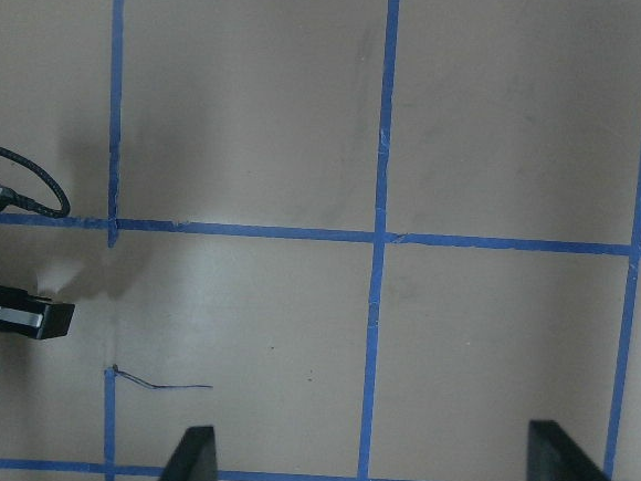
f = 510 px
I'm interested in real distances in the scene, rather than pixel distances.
Q1. Distance from the spot at pixel (3,212) to the spot at pixel (272,222)?
A1. Straight line: 24.8 cm.

Q2. Camera distance of the spot at pixel (369,50)?
A2. About 46.0 cm.

Q3. Camera-to-spot at pixel (3,212) range?
A3. About 47.9 cm from the camera.

